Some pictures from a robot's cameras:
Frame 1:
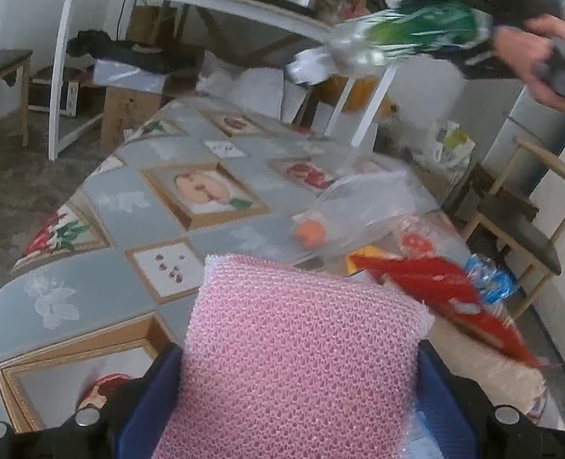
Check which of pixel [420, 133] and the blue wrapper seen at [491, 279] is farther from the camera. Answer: Pixel [420, 133].
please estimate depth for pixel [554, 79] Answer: 196 mm.
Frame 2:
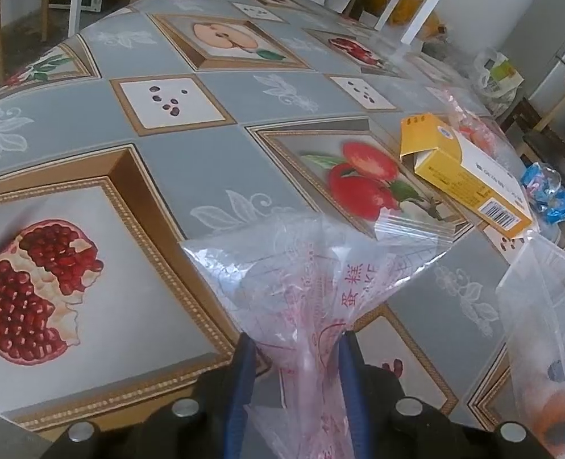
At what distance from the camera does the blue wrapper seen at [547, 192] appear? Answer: 315 mm.
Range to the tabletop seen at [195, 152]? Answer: 186 mm.
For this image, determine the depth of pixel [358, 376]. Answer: 88 mm.
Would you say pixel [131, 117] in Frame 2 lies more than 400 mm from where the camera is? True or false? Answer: False.
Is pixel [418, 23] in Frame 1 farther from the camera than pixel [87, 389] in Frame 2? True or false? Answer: True.
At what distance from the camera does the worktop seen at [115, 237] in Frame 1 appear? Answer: 295 mm.
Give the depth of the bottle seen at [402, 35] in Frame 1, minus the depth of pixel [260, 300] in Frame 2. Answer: 181 mm.
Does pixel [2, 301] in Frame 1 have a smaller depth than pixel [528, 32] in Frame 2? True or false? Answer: True.
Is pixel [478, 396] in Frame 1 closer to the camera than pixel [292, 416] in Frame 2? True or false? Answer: True.
